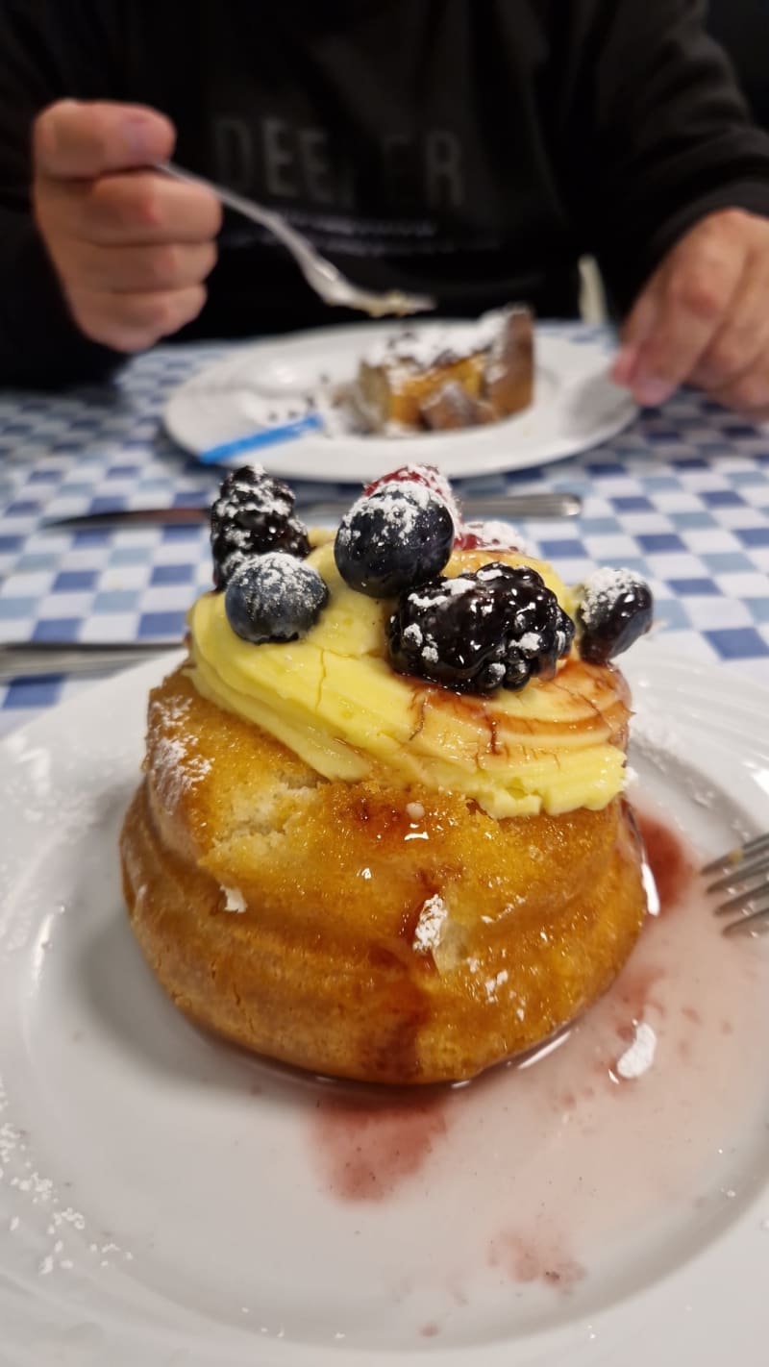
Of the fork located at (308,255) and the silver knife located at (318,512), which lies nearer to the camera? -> The silver knife.
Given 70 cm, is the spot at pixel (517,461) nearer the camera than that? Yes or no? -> Yes.
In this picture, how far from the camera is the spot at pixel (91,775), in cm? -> Approx. 30.5 cm.
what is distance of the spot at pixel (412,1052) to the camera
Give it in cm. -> Approx. 25.1 cm.
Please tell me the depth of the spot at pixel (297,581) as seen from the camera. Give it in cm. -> Approx. 25.8 cm.
